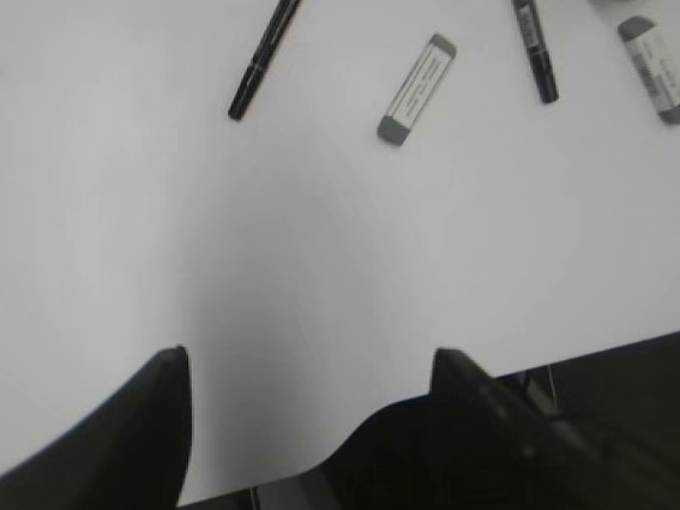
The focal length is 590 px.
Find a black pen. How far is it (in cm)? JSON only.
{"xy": [274, 29], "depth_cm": 30.2}
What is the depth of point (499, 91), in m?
0.329
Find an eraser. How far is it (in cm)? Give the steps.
Pixel: (428, 73)
Edges: (387, 140), (447, 39)
Size in the image = sqrt((447 - 387)^2 + (140 - 39)^2) = 117 px
Physical size: about 6.3 cm
Distance = focal length * physical size / size in the image = 590 * 6.3 / 117 = 31.8 cm
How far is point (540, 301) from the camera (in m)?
0.336
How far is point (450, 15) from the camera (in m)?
0.323
